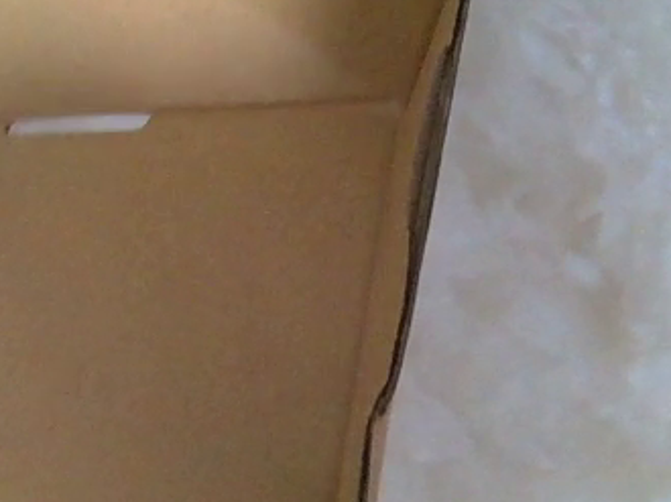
(1) In terms of distance from the camera, does the spot at (x=196, y=348) exceed the spot at (x=519, y=253)?
Solution: No
(2) In terms of distance from the camera, does the spot at (x=49, y=332) exceed the spot at (x=621, y=108)?
Solution: No
(3) In terms of distance from the camera, does the spot at (x=232, y=407) exceed the spot at (x=19, y=39)?
Solution: No
(4) Guess how far the spot at (x=295, y=187) is from the lens. Give it in millimeters. Tell me briefly.
Solution: Its depth is about 154 mm.
(5) Please estimate how far the spot at (x=621, y=108) lies from the spot at (x=19, y=39). Give it in millimeters. Tell me briefly.
Solution: Approximately 250 mm.
(6) Not the pixel distance, the real one: how far is the spot at (x=49, y=332) from the spot at (x=519, y=253)? Give it in millimeters. Tell me briefly.
Solution: It comes to 190 mm.
(7) Based on this photo, what's the distance between the spot at (x=196, y=348) and the spot at (x=232, y=407)? Give it in millimeters. Tell me briefly.
Solution: They're about 14 mm apart.
